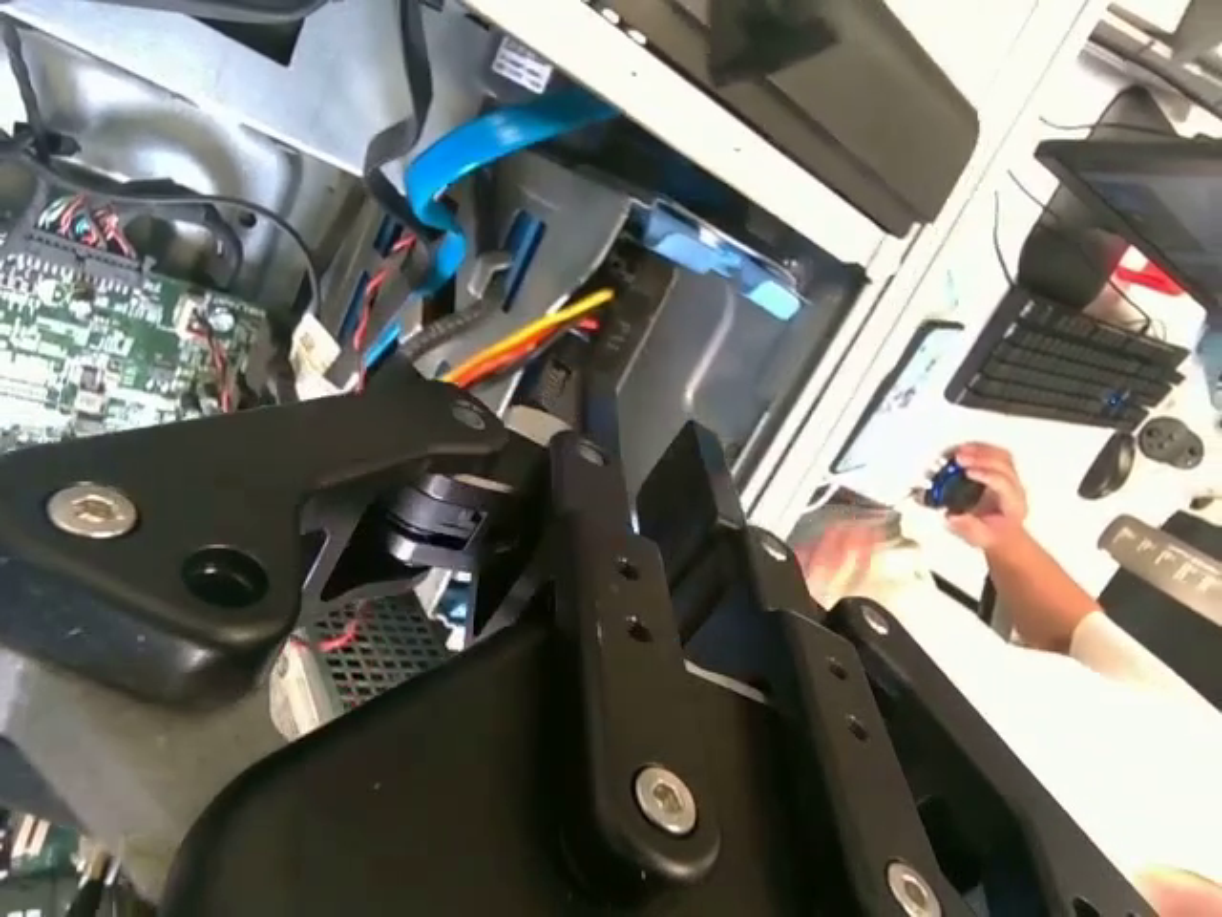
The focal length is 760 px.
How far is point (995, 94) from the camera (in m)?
0.43
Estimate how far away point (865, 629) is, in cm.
10.9
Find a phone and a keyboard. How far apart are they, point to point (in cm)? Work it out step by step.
Phone: pixel (871, 440), depth ≈ 70.1 cm
Keyboard: pixel (1045, 362), depth ≈ 76.3 cm
Offset across the image ≈ 21.6 cm
Depth offset = 76.3 − 70.1 = 6.2 cm
Total distance = √(offset across the image² + depth offset²) = √(21.6² + 6.2²) = 22.5 cm
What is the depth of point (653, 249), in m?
0.16
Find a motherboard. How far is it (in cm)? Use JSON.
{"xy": [107, 352], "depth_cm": 24.4}
